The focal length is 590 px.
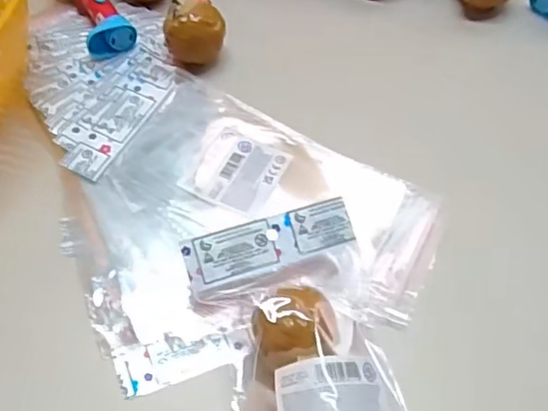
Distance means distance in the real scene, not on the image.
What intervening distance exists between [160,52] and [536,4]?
0.294 meters

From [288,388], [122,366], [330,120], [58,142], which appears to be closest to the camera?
[288,388]

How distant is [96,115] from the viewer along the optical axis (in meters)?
0.407

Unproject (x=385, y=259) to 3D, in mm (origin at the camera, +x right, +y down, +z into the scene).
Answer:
(67, 33, 360)

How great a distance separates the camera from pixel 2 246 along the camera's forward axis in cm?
44.2

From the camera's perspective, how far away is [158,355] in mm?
320

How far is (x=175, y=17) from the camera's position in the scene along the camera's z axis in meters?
0.423

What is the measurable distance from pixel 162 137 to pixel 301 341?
186 millimetres

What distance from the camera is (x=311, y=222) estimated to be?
33.7 cm

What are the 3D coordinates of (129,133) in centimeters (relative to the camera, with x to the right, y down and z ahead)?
(-10.0, -5.0, 40.1)

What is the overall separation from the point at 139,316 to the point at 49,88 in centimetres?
19.5

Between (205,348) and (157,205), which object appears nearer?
(205,348)

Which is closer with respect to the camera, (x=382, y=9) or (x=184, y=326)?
(x=184, y=326)

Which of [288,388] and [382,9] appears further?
[382,9]

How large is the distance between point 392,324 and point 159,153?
186mm

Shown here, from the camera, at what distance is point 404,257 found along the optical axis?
361 mm

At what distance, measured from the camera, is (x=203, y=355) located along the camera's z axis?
0.322m

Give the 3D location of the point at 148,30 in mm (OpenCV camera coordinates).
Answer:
(-100, -138, 465)

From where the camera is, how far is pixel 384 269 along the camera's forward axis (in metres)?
0.357

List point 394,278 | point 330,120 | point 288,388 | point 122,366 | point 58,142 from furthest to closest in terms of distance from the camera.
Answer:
point 330,120
point 58,142
point 394,278
point 122,366
point 288,388

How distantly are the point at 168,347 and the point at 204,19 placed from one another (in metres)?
0.234

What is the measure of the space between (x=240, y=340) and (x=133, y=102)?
193 millimetres

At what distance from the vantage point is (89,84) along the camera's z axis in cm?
42.6
